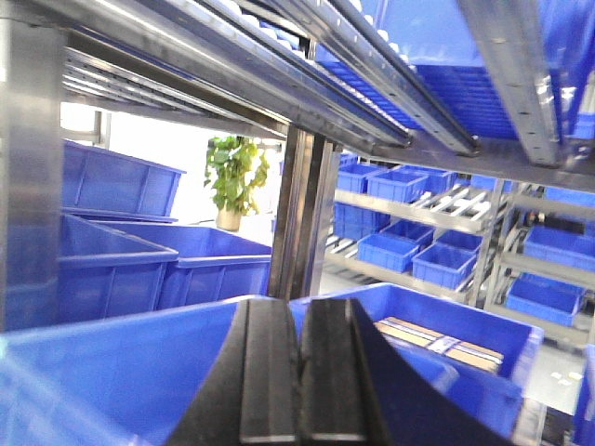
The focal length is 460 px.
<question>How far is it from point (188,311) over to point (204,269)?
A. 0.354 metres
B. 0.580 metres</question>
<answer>A. 0.354 metres</answer>
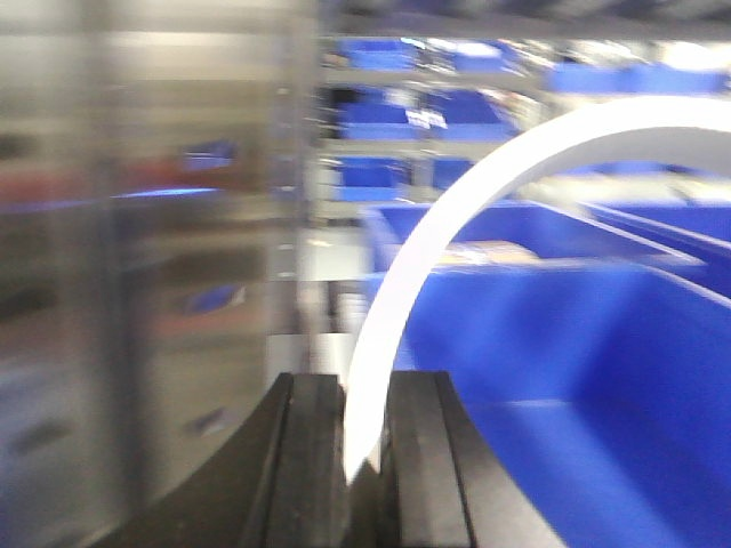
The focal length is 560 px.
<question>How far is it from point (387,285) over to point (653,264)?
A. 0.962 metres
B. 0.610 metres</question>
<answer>B. 0.610 metres</answer>
